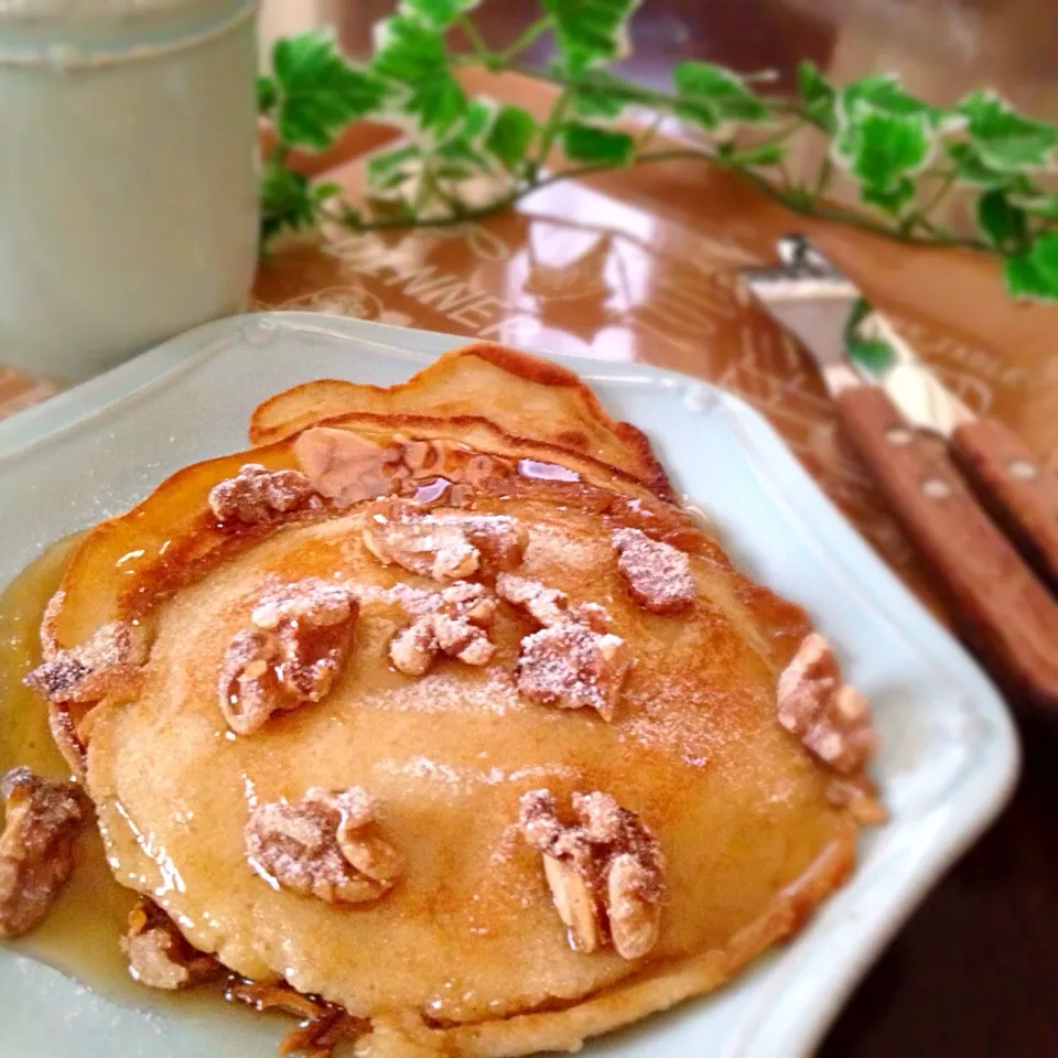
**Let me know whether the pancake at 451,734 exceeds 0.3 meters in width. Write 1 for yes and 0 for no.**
0

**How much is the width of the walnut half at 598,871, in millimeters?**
Roughly 18 millimeters.

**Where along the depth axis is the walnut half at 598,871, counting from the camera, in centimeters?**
It's about 23.1 centimeters away.

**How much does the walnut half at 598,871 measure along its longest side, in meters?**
It's 0.030 meters long.

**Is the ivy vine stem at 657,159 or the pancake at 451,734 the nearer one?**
The pancake is closest.

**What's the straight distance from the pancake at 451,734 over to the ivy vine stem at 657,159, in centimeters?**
I'd say 22.4 centimeters.

